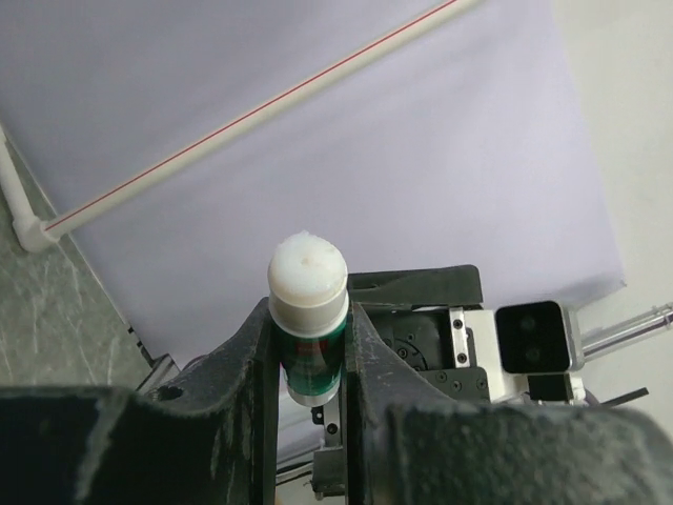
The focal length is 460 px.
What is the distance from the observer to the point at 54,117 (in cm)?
75.4

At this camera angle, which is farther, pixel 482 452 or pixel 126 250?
pixel 126 250

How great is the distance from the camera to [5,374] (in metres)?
0.529

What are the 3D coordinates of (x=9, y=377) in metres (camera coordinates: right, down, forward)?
(-0.389, 0.148, 0.533)

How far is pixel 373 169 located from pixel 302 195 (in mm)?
132

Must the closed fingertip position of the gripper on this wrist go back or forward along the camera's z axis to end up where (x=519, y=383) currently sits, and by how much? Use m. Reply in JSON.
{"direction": "forward", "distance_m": 0.120}

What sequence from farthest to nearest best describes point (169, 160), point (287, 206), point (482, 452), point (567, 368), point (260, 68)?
1. point (287, 206)
2. point (260, 68)
3. point (169, 160)
4. point (567, 368)
5. point (482, 452)

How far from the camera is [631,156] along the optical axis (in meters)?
0.848

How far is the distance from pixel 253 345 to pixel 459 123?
29.84 inches

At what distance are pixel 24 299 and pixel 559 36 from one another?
915 millimetres

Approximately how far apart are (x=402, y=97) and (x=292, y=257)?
72.4 cm

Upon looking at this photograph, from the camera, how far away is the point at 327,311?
9.9cm

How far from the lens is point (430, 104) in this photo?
77.0cm

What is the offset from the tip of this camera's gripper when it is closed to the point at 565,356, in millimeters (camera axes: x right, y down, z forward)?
(135, 40, 104)

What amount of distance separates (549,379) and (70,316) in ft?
2.165

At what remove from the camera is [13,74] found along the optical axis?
0.735m

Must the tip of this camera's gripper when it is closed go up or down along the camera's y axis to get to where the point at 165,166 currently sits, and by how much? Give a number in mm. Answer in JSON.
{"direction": "up", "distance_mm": 131}

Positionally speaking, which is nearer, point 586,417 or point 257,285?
point 586,417

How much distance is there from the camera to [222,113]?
748 mm

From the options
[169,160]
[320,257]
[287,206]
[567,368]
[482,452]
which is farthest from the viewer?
[287,206]

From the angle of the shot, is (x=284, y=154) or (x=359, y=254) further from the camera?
(x=359, y=254)

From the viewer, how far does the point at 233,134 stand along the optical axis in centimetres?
58.2

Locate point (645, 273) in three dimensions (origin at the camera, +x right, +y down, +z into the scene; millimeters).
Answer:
(629, 42, 918)

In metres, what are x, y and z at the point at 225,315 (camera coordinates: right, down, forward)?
(-0.207, 0.117, 0.845)

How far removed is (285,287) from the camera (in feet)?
0.315

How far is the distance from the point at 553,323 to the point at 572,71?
705mm

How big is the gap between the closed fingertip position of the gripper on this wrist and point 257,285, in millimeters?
699
